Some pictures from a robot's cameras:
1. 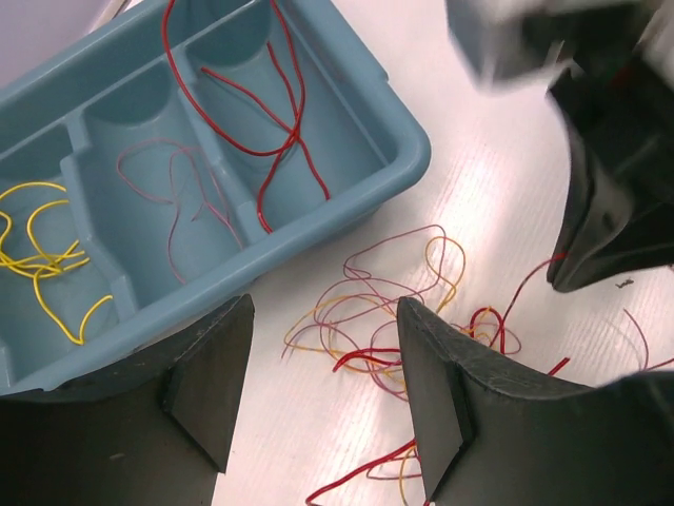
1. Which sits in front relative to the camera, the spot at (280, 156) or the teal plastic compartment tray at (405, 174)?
the teal plastic compartment tray at (405, 174)
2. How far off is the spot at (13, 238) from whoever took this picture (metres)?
~0.398 metres
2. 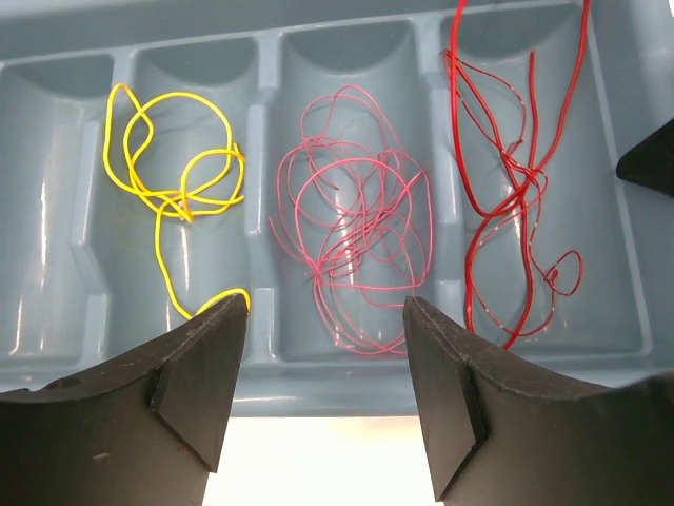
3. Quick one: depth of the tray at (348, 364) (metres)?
~0.258 metres
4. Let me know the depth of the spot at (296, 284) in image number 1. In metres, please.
~0.352 metres
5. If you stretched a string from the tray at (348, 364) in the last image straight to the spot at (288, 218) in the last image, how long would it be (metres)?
~0.127 metres
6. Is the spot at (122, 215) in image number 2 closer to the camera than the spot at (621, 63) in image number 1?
no
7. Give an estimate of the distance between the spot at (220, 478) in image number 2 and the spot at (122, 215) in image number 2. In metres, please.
~0.212 metres
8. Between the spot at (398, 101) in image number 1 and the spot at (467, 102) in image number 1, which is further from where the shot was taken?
the spot at (467, 102) in image number 1
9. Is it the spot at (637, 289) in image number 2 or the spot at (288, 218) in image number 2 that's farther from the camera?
the spot at (288, 218) in image number 2
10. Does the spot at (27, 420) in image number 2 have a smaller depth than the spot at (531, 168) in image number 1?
yes
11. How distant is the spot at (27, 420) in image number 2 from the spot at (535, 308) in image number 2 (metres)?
~0.307 metres
